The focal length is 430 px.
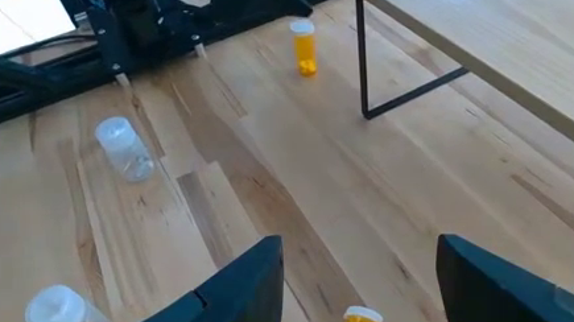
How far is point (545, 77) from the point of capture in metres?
0.242

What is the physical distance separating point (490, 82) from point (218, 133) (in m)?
0.302

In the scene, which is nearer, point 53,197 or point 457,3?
point 457,3

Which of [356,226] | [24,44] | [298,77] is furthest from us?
[24,44]

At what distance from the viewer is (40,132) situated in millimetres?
541

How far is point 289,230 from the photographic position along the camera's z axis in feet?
1.236

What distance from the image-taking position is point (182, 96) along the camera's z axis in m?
0.544

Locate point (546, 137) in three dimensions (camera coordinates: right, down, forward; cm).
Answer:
(25.7, -2.3, 40.0)

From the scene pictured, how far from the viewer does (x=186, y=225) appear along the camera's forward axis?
40.2cm

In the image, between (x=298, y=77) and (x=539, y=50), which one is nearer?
(x=539, y=50)

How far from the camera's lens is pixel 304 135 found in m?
0.461

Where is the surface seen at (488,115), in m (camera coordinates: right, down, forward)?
(0.213, -0.048, 0.435)

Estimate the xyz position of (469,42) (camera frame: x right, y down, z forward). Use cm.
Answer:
(12.2, -7.9, 27.8)

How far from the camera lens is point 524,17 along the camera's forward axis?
0.947 feet

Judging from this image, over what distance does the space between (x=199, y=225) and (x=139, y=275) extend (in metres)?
0.066

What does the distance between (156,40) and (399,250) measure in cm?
41.7

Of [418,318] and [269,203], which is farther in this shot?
[269,203]

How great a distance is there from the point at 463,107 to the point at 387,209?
0.531ft

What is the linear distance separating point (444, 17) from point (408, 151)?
5.85 inches

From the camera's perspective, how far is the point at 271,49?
0.588m

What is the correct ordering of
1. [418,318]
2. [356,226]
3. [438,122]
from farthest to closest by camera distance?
[438,122] > [356,226] > [418,318]

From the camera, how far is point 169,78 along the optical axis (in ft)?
1.894

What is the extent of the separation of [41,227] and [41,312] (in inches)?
6.28
